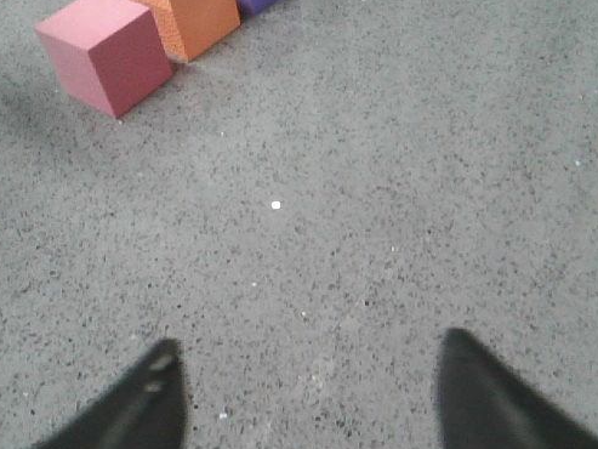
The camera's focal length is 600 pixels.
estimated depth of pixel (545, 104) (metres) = 0.41
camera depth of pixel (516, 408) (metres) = 0.08
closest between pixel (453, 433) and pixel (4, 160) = pixel (453, 433)
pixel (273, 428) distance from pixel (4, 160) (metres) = 0.28
